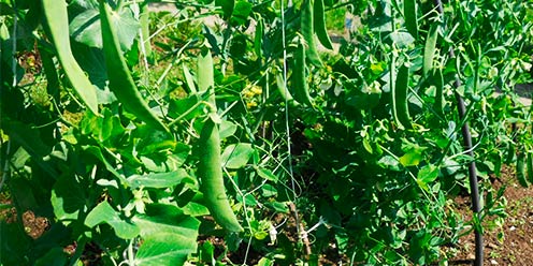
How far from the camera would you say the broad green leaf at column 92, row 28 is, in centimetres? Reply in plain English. 88.4 centimeters.
